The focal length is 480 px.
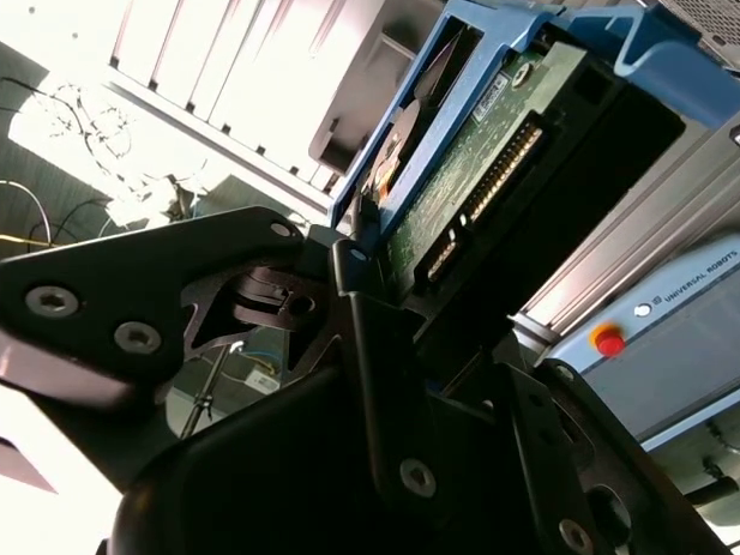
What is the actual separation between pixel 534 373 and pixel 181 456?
0.09 m

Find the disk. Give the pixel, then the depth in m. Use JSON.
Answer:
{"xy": [462, 187], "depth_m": 0.113}

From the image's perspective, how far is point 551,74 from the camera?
9.6 cm

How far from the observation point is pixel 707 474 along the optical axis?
79.22 inches

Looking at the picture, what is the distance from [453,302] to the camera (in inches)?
4.23

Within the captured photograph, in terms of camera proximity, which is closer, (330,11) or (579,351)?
(330,11)

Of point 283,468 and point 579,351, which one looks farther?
point 579,351

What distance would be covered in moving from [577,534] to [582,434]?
0.135 ft

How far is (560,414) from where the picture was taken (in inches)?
4.60

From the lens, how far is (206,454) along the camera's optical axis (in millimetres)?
63

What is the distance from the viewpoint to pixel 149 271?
0.270 feet

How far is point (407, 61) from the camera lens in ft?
1.41

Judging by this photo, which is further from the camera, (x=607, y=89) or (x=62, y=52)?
(x=62, y=52)

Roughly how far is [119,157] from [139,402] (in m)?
1.54

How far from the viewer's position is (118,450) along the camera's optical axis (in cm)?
6.5

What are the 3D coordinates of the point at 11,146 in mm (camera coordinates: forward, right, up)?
(1383, -1066, 389)

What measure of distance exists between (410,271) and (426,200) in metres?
0.03

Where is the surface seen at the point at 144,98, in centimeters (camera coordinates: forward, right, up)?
(46.9, -22.6, 17.9)
